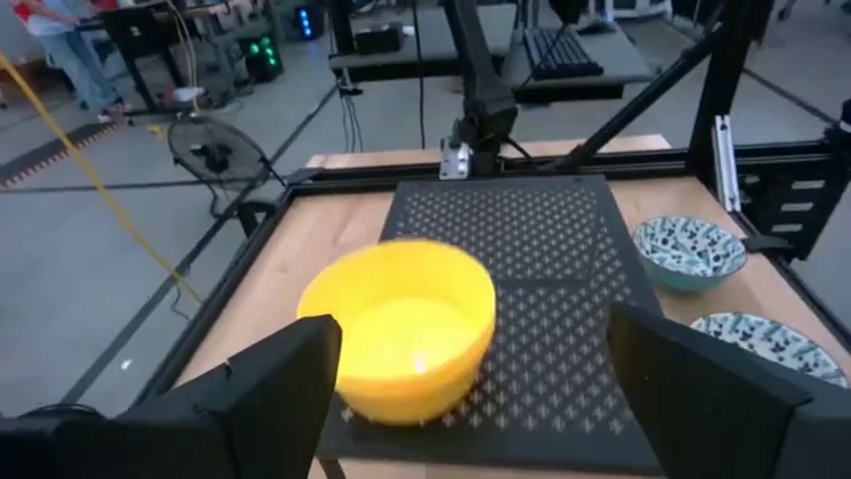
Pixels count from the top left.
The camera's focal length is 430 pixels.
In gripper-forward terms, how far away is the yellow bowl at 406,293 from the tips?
18.8 cm
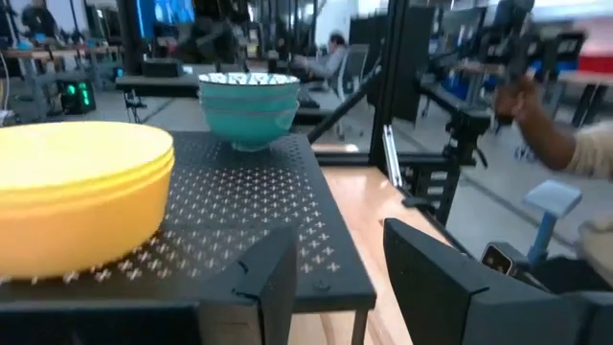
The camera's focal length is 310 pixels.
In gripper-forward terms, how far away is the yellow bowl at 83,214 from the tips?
3.9 cm
